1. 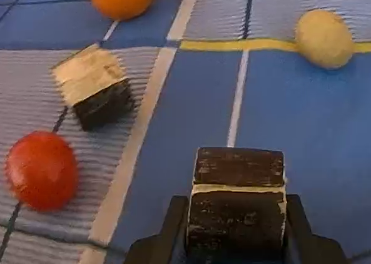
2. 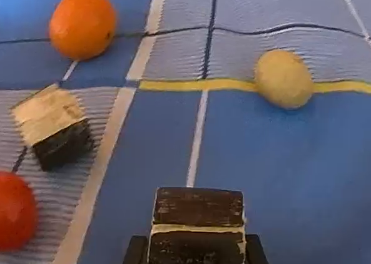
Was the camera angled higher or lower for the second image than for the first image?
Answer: Higher
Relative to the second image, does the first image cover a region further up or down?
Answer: Down
